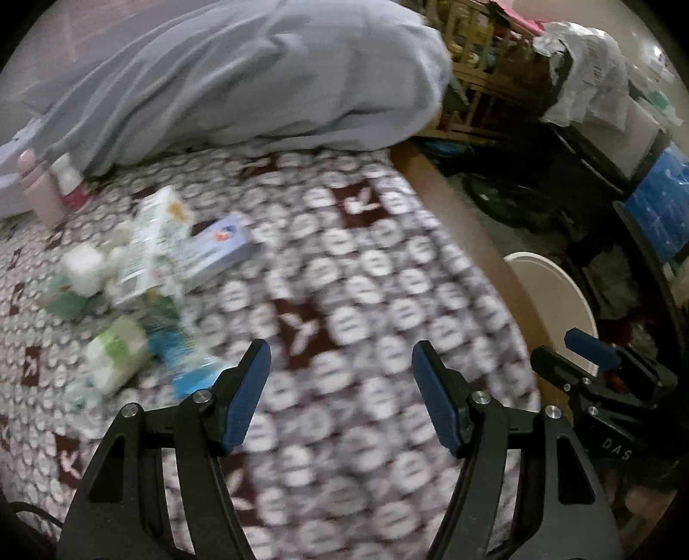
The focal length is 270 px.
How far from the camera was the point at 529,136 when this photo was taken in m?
0.780

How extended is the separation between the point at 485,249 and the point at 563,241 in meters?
1.239

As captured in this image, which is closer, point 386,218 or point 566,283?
point 386,218

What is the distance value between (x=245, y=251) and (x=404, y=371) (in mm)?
163

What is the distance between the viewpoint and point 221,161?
30.3 cm

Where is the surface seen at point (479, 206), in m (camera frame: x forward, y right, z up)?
(1.009, 0.606, 0.326)

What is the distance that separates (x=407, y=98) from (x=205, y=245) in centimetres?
27.3

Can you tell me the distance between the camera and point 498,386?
16.3cm

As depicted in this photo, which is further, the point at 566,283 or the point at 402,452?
the point at 566,283

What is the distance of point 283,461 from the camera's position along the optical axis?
141 millimetres

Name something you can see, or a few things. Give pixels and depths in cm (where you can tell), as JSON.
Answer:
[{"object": "blue wrapper", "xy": [190, 366], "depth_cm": 15.3}, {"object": "white-green carton", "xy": [151, 246], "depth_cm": 15.9}, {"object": "patterned bed cover", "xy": [345, 302], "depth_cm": 20.0}, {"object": "pink bottle", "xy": [41, 198]}, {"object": "white-green packet", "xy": [116, 351], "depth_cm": 16.3}, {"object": "grey duvet", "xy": [241, 73], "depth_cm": 19.7}]

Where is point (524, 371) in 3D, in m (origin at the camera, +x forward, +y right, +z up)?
(0.157, 0.139, -0.068)

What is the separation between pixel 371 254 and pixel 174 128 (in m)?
0.289

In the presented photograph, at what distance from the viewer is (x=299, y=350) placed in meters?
0.186

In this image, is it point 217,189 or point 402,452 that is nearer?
point 402,452

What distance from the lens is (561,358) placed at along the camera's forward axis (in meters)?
0.119

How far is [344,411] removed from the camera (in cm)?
15.5

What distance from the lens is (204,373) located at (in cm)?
15.5
